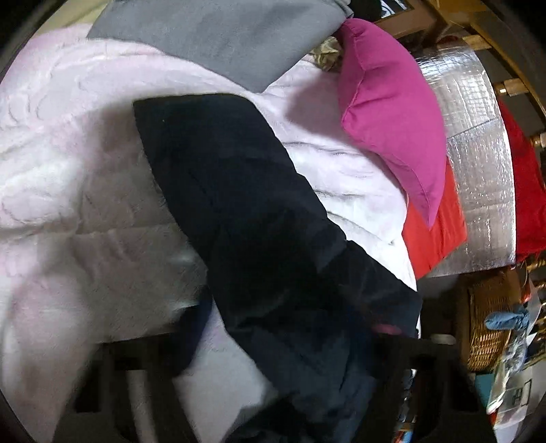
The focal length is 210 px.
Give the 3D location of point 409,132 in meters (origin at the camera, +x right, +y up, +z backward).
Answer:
(0.165, 0.122, -0.191)

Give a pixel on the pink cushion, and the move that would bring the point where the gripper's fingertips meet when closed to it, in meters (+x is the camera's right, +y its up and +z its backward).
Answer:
(388, 112), offset (0.125, 0.165, -0.042)

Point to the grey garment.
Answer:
(221, 34)

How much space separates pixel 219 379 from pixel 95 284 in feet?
0.32

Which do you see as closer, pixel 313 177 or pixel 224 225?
pixel 224 225

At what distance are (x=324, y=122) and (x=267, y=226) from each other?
249 millimetres

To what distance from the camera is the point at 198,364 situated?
0.11 m

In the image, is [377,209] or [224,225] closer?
[224,225]

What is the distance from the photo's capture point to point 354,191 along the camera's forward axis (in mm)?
312

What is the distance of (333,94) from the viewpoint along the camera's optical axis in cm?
26.4

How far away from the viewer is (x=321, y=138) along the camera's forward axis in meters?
0.28

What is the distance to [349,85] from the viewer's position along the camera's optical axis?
6.52 inches

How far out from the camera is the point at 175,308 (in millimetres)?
110

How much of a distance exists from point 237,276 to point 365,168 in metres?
0.31

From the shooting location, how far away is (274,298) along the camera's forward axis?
0.09 metres

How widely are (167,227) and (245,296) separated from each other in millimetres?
69

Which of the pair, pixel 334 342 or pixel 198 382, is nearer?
pixel 334 342

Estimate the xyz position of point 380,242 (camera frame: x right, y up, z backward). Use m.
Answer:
(0.211, -0.017, -0.373)

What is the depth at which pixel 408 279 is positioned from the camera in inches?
20.73
